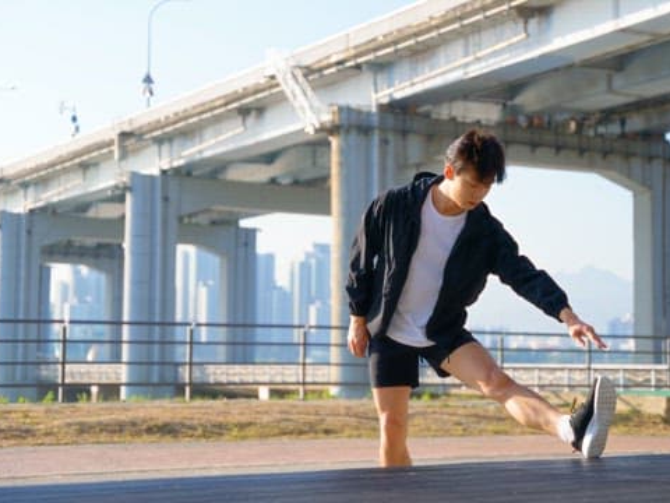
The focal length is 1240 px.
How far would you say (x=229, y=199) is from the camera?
4933 cm

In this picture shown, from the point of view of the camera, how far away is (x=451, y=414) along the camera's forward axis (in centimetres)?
1525

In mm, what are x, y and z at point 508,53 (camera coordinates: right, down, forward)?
(4276, -4861, 30435)

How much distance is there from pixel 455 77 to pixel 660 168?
39.3ft

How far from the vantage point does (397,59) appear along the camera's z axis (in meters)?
34.7

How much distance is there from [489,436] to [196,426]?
316cm

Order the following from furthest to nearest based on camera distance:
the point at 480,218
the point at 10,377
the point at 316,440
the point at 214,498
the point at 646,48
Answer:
the point at 10,377 → the point at 646,48 → the point at 316,440 → the point at 480,218 → the point at 214,498

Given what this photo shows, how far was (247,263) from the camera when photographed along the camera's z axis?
66039 millimetres

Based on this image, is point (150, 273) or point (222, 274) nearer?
point (150, 273)

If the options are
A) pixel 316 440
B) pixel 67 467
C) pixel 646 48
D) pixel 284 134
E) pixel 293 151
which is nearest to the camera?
pixel 67 467

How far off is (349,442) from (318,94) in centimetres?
2670

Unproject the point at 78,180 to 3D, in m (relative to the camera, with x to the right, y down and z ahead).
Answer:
(-10.84, -2.98, 52.87)

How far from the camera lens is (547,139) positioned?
126 feet

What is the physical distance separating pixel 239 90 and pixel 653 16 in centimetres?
1663

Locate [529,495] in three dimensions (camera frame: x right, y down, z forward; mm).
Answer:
(634, 793, 4026)

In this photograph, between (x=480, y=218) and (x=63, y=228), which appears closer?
(x=480, y=218)

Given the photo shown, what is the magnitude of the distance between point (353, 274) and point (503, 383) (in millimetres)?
772

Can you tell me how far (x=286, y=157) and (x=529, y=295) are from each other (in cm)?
4313

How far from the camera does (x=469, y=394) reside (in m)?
30.0

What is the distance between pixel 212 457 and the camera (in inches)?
412

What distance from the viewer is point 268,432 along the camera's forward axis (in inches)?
517

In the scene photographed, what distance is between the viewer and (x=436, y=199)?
514cm

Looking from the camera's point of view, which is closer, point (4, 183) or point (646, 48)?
point (646, 48)
